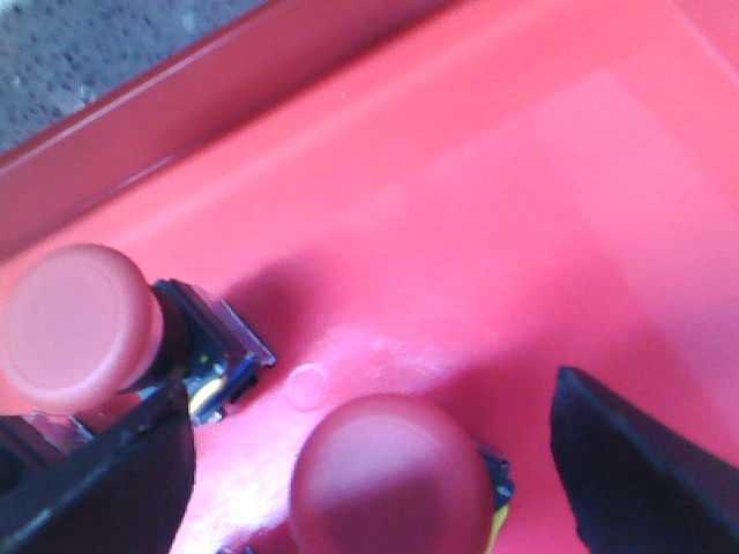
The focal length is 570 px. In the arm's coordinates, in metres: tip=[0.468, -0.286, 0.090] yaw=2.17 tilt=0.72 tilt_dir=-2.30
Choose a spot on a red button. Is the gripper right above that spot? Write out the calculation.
Red button: at (388, 473)
Going straight down, the gripper lands at: (380, 420)
Error right in the picture: about 0.003 m
Error up in the picture: about -0.009 m
Picture right, in the arm's axes = (cos(yaw), sin(yaw)) = (cos(2.17), sin(2.17)) = (-0.564, 0.826)
Picture up, in the arm's axes = (-sin(yaw), cos(yaw)) = (-0.826, -0.564)
Move = error right * picture right + error up * picture up = 0.003 * (-0.564, 0.826) + (-0.009) * (-0.826, -0.564) = (0.006, 0.008) m
New position = tip + move = (0.468, -0.286) + (0.006, 0.008) = (0.474, -0.278) m
Distance to move = sqrt(0.006^2 + 0.008^2) = 0.010 m
Lined up (within 0.02 m)? 0.010 < 0.02, so yes
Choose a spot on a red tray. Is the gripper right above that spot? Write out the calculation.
Red tray: at (485, 196)
Going straight down, the gripper lands at: (380, 420)
Error right in the picture: about 0.025 m
Error up in the picture: about 0.076 m
Picture right, in the arm's axes = (cos(yaw), sin(yaw)) = (cos(2.17), sin(2.17)) = (-0.564, 0.826)
Picture up, in the arm's axes = (-sin(yaw), cos(yaw)) = (-0.826, -0.564)
Move = error right * picture right + error up * picture up = 0.025 * (-0.564, 0.826) + 0.076 * (-0.826, -0.564) = (-0.077, -0.022) m
New position = tip + move = (0.468, -0.286) + (-0.077, -0.022) = (0.391, -0.308) m
Distance to move = sqrt((-0.077)^2 + (-0.022)^2) = 0.080 m
Lined up (within 0.02 m)? 0.080 >= 0.02, so no
